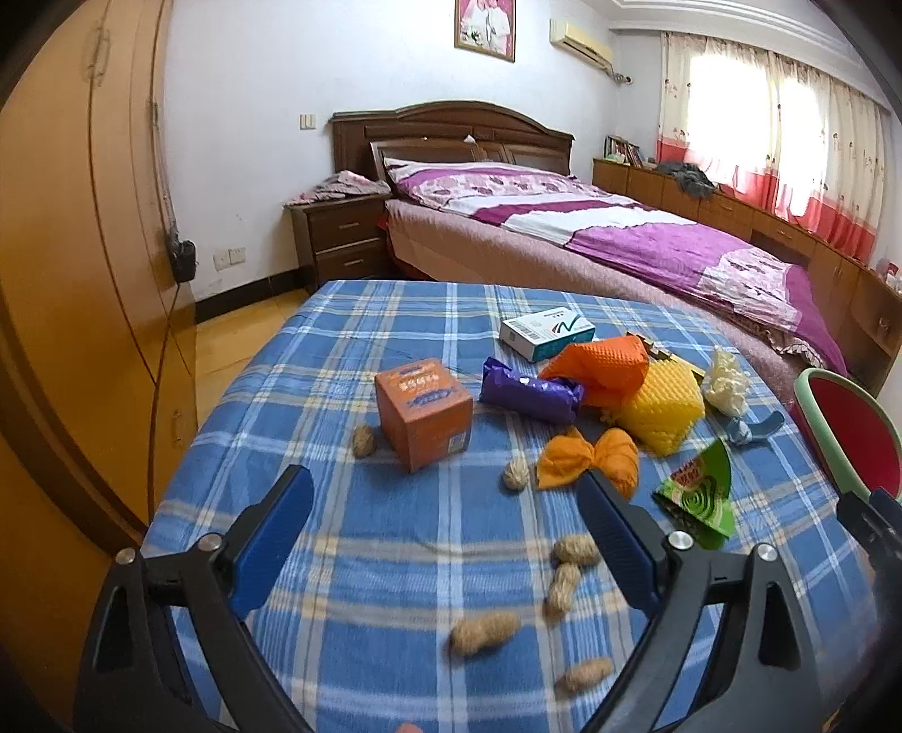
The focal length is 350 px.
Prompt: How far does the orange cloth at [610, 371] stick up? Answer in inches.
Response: around 2.3 in

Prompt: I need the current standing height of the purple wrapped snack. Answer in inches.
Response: around 1.3 in

